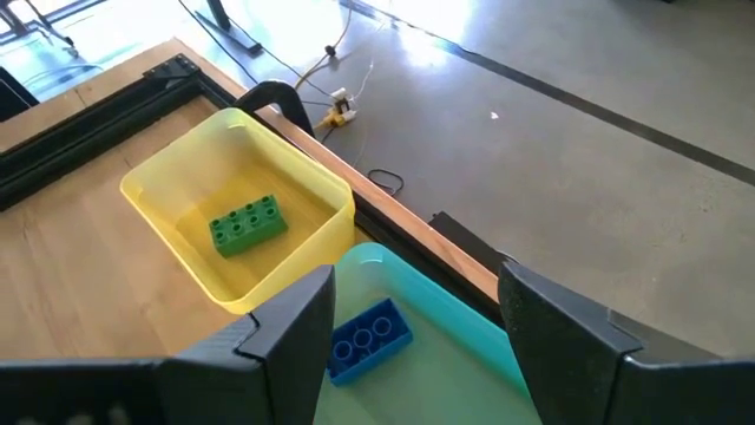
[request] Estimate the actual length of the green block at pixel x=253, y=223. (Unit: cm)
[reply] 6.1 cm
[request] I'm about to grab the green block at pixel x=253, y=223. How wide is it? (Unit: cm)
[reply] 3.7 cm
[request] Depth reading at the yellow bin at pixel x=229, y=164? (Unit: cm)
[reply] 40.6 cm
